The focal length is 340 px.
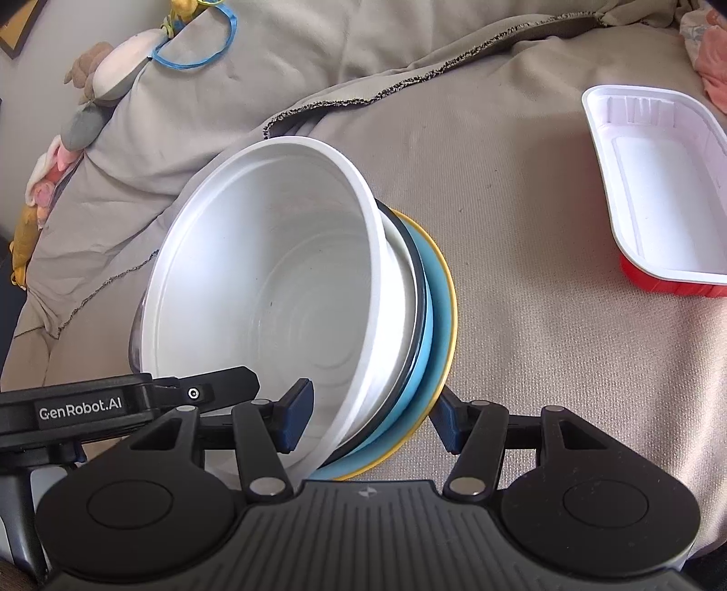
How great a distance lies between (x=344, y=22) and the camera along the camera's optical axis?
358mm

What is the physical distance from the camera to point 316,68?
424 millimetres

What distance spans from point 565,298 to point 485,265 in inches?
2.20

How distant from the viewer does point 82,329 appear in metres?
0.649

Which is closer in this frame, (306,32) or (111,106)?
(306,32)

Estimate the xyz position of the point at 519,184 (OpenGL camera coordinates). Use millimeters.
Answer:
(109, 89, -216)

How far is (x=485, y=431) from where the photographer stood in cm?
7.8

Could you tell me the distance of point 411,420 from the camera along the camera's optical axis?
107 mm

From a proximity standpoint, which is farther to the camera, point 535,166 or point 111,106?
point 111,106

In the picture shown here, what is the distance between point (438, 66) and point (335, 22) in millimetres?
167

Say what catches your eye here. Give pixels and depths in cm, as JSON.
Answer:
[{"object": "grey cloth", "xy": [523, 318], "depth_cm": 17.7}]

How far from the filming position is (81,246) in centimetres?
72.1

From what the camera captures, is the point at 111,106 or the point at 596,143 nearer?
the point at 596,143

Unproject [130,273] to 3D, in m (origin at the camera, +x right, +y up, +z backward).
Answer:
(-0.515, 0.071, -0.597)

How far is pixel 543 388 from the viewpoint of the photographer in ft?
0.513

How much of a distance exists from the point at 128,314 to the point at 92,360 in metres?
0.165

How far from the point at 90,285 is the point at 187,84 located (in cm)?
71.9

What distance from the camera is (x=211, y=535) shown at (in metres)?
0.040
